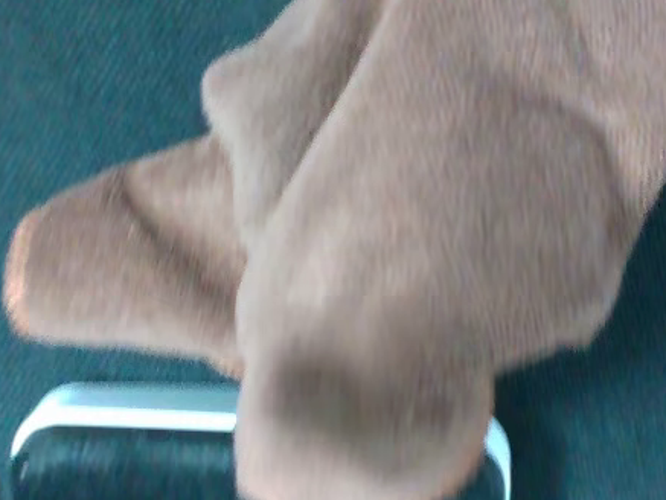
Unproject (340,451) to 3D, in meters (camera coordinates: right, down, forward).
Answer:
(0.001, 0.038, 0.173)

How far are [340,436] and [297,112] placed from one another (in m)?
0.060

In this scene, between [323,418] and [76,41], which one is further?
[76,41]

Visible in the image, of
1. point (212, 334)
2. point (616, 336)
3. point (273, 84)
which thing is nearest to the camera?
point (273, 84)

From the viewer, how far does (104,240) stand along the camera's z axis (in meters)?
0.222

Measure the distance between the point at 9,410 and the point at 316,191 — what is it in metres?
0.145

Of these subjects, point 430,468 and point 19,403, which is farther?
point 19,403

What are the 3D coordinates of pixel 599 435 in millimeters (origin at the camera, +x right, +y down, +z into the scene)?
(71, 49, 248)

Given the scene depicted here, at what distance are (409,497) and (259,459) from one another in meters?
0.030

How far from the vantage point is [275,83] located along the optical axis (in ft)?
0.552

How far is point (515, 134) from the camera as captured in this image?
16.4cm

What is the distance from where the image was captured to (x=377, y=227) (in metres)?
0.158

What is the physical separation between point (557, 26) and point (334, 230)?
54mm

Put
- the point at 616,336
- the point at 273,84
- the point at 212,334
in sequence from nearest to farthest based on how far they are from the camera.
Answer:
the point at 273,84 → the point at 212,334 → the point at 616,336

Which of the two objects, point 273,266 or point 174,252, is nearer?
point 273,266

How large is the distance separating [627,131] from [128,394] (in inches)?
5.63

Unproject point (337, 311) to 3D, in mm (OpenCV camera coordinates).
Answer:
(1, 11, 161)

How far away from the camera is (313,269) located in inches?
6.43

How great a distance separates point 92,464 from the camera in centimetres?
23.2

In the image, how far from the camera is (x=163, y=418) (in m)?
0.234

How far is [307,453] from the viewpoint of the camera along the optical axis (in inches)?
6.91

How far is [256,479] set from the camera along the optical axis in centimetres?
18.4
